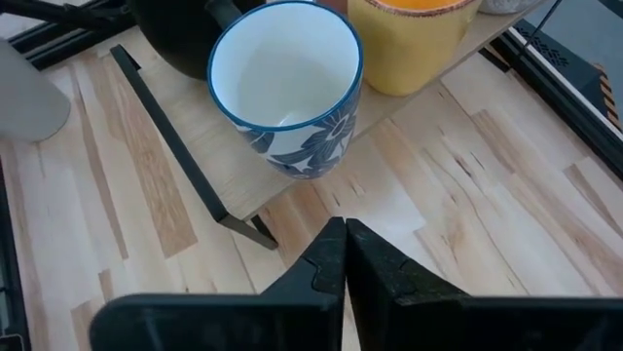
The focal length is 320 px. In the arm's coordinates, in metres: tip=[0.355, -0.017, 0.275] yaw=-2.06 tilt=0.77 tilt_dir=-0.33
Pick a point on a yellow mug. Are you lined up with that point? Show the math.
Yellow mug: at (412, 37)
Spot straight below the gripper: (360, 286)
Error right in the image ≈ 0.044 m
Error up in the image ≈ 0.140 m
Image right, in the arm's axes = (cos(yaw), sin(yaw)) = (cos(-2.06), sin(-2.06)) = (-0.470, -0.883)
Image up, in the arm's axes = (-sin(yaw), cos(yaw)) = (0.883, -0.470)
Move = error right × image right + error up × image up = 0.044 × (-0.470, -0.883) + 0.140 × (0.883, -0.470) = (0.103, -0.105) m
Target = tip + move = (0.355, -0.017) + (0.103, -0.105) = (0.458, -0.122) m
Distance to move = √(0.103² + (-0.105)²) = 0.147 m
Lined up (within 0.02 m)? 0.147 ≥ 0.02, so no
